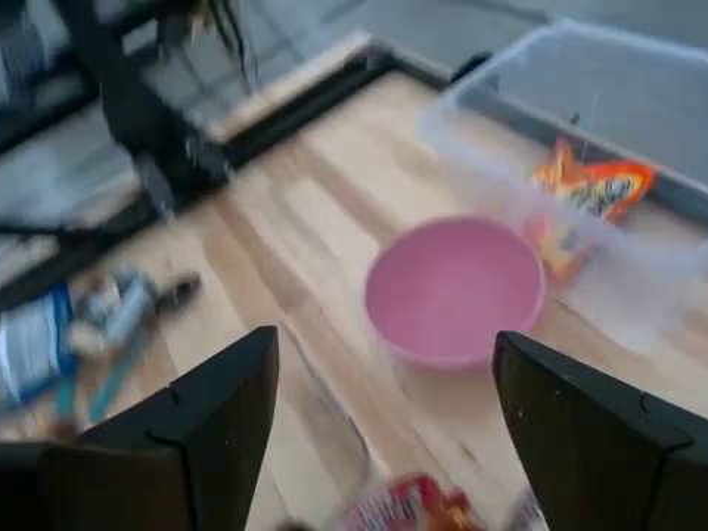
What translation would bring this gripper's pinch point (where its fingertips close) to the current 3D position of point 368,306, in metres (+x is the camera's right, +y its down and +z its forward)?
(0.003, 0.016, 0.302)

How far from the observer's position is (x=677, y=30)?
2.114m

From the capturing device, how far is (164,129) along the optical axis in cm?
63.7

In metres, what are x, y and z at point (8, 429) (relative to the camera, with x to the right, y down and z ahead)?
(-0.397, 0.189, 0.538)

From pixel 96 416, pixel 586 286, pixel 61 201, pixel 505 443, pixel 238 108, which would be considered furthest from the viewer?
pixel 61 201

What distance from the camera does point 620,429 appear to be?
0.216 ft

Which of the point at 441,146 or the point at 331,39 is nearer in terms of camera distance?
the point at 441,146

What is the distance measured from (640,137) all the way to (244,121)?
58.7 centimetres

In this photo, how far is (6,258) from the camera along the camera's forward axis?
29.69 inches

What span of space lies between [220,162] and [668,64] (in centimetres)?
55.5

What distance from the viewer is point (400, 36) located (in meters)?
2.766

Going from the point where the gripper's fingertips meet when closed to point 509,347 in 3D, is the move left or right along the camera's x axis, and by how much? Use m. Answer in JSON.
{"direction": "right", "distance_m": 0.024}

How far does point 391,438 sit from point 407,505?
0.120m

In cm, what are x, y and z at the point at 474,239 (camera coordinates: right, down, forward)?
(11.0, -2.4, 44.5)

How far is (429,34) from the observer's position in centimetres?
267.6

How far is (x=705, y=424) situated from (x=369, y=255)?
479 mm

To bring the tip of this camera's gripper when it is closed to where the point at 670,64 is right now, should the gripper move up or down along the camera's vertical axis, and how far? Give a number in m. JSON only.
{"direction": "up", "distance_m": 0.180}

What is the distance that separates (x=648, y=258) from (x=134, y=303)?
51.4 centimetres

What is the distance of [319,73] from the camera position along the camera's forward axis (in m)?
0.835

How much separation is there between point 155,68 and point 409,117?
3.464 m

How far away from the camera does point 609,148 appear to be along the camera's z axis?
49.8 centimetres

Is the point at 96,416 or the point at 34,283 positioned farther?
the point at 34,283

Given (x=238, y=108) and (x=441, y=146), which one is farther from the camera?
(x=238, y=108)

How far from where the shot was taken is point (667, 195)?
462 mm

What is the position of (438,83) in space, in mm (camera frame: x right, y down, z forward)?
(122, -262, 695)

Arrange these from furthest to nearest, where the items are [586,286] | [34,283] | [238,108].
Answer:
1. [238,108]
2. [34,283]
3. [586,286]

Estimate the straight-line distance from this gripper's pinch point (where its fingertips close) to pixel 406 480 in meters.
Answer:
0.219
